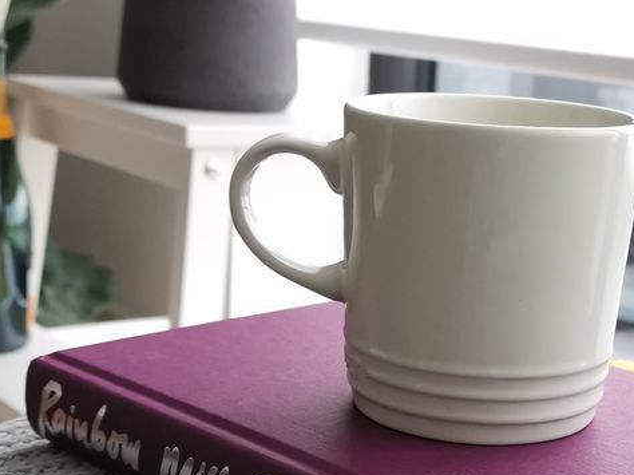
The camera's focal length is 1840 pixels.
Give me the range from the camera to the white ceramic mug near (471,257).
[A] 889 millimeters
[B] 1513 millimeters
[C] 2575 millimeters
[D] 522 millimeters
[D]
